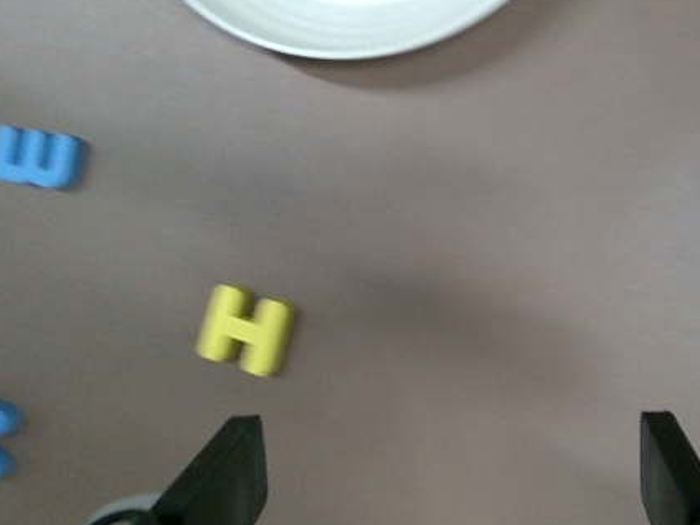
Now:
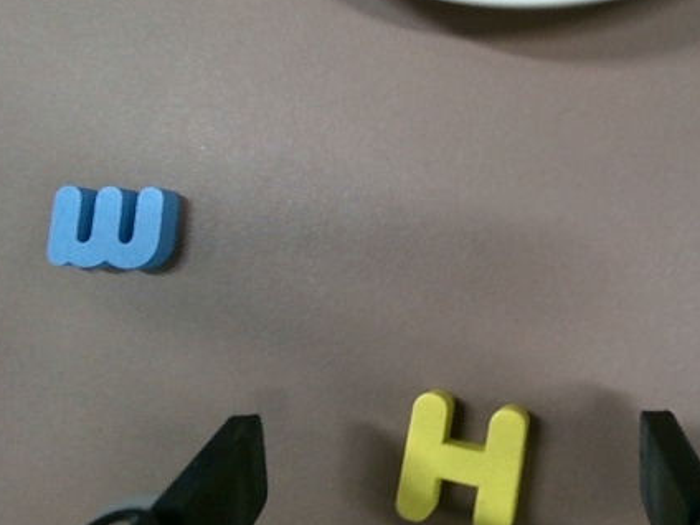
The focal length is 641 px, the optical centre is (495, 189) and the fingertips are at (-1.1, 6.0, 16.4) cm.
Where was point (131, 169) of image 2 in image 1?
[48, 118]
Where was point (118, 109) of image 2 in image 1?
[39, 76]
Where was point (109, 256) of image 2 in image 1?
[33, 177]
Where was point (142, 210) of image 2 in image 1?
[57, 149]
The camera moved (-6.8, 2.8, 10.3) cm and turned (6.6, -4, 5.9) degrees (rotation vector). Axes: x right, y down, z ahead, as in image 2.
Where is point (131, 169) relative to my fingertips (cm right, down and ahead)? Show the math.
In image 1: (48, 118)
Lens distortion: small
Corrected for the turn = (48, 118) rotated by (-6.6, 4, -5.9) degrees = (111, 235)
Parallax in y = 235 - 169 = 66 px
Pixels from centre = 235 - 189 = 46 px
Depth = (focal length · move down - pixels from centre · move ahead) / parallax = (641 · 2.8 - 46 · 10.3) / 66 = (1794.8 - 473.8) / 66 = 1321 / 66 = 20.0 cm
Right of the camera = (x - centre x) · depth / focal length = (131 - 495) · 20.0 / 641 = -11.4 cm
Down from the camera = (y - centre y) · depth / focal length = (169 - 189) · 20.0 / 641 = -0.6 cm
From the fingertips = (right, down, depth) - fingertips = (-11.4, -0.6, 20.0) - (-1.1, 6.0, 16.4) = (-10.3, -6.6, 3.6) cm
Would closing now pinch that exact spot? no
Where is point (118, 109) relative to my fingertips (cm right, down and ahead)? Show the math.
In image 1: (39, 76)
Lens distortion: small
Corrected for the turn = (39, 76) rotated by (-6.6, 4, -5.9) degrees = (102, 197)
Parallax in y = 197 - 109 = 88 px
Pixels from centre = 197 - 189 = 8 px
Depth = (focal length · move down - pixels from centre · move ahead) / parallax = (641 · 2.8 - 8 · 10.3) / 88 = (1794.8 - 82.4) / 88 = 1712.4 / 88 = 19.5 cm
Right of the camera ≈ -11.7 cm
Down from the camera ≈ -2.4 cm
From the fingertips = (right, down, depth) - fingertips = (-11.7, -2.4, 19.5) - (-1.1, 6.0, 16.4) = (-10.6, -8.4, 3.1) cm
Would closing now pinch that exact spot? no
